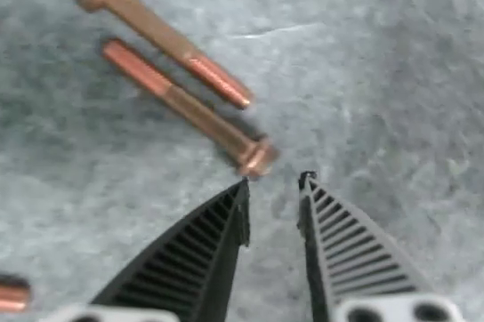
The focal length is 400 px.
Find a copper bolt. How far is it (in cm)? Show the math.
Pixel: (254, 156)
Opposite edges: (106, 57), (269, 166)
Size in pixels = √((269 − 106)² + (166 − 57)²) = 196 px
Real size ≈ 7.3 cm
Depth = focal length × real size ÷ size in pixels = 400 × 7.3 ÷ 196 = 14.9 cm
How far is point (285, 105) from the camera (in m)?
0.168
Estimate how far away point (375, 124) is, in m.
0.176
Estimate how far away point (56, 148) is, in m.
0.148
